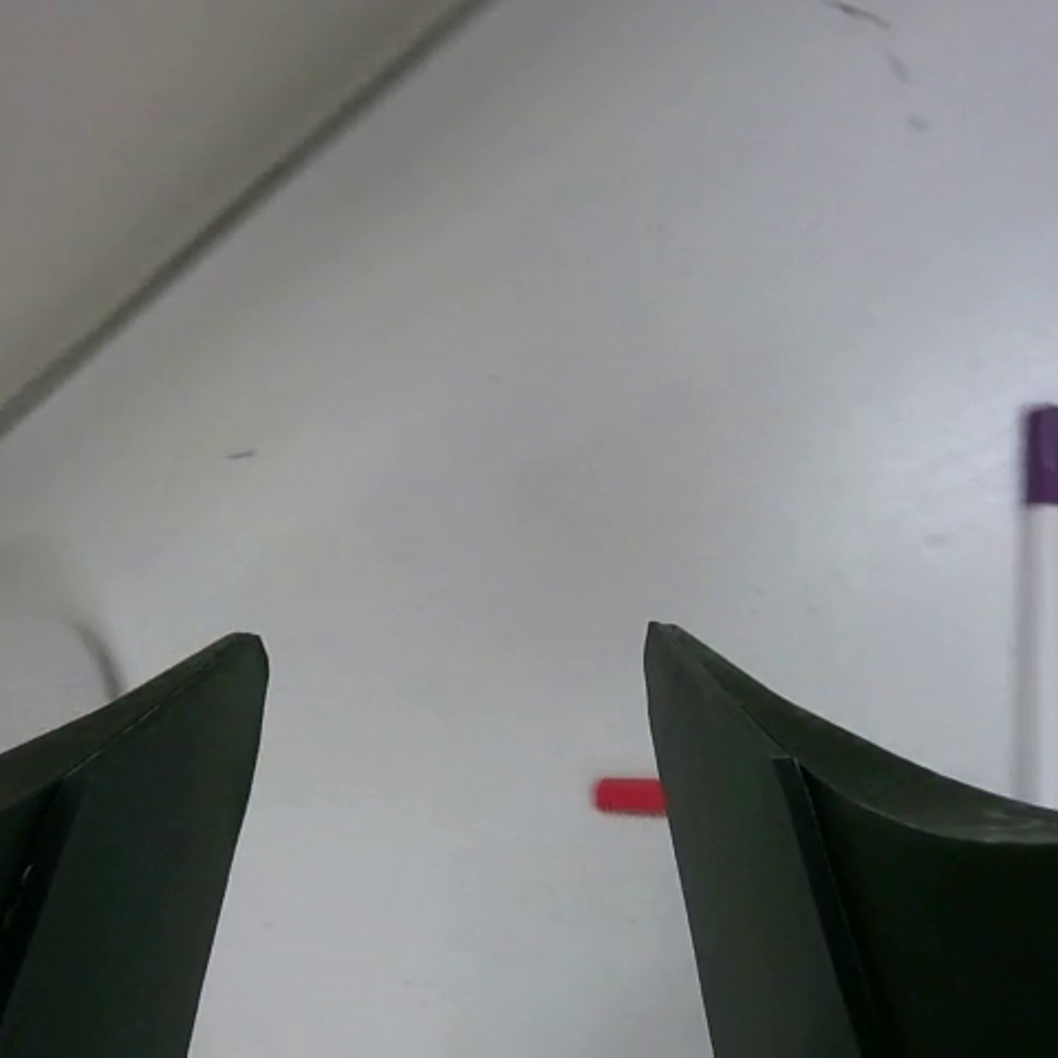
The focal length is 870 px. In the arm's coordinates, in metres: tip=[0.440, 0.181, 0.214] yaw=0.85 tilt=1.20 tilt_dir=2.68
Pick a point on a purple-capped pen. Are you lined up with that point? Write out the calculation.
Purple-capped pen: pixel (1045, 538)
Going straight down, the gripper lands at: (756, 697)
Gap right in the picture: about 0.090 m
Gap up in the picture: about 0.042 m
Picture right, in the arm's axes = (cos(yaw), sin(yaw)) = (cos(0.85), sin(0.85)) = (0.660, 0.751)
Picture up, in the arm's axes = (-sin(yaw), cos(yaw)) = (-0.751, 0.660)
Move = gap right * picture right + gap up * picture up = 0.090 * (0.660, 0.751) + 0.042 * (-0.751, 0.660) = (0.028, 0.095) m
New position = tip + move = (0.440, 0.181) + (0.028, 0.095) = (0.468, 0.276) m
Length of the move = sqrt(0.028^2 + 0.095^2) = 0.099 m
Lined up (within 0.02 m)? 0.099 >= 0.02, so no
